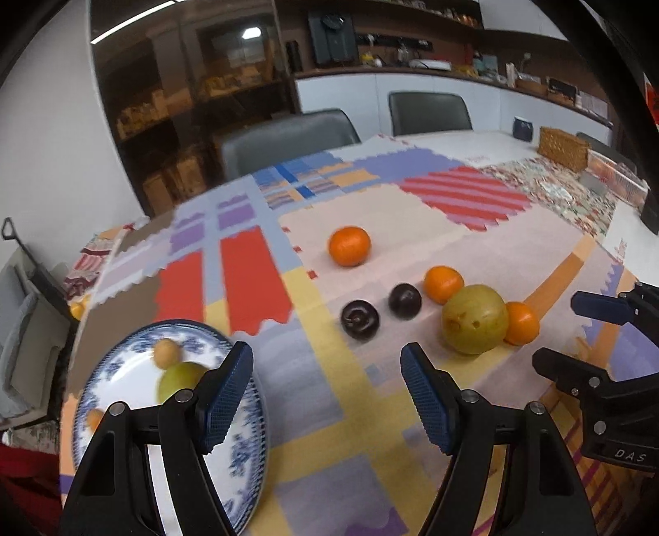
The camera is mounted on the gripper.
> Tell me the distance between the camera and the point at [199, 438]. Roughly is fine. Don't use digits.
Six centimetres.
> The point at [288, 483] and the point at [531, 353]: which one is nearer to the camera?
The point at [288, 483].
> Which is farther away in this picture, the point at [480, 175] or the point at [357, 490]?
The point at [480, 175].
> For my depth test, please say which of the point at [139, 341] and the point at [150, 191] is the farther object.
The point at [150, 191].
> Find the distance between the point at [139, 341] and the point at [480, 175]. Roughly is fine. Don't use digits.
Fifty-six centimetres.
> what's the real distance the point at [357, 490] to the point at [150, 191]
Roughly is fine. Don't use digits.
One hundred thirty-two centimetres.
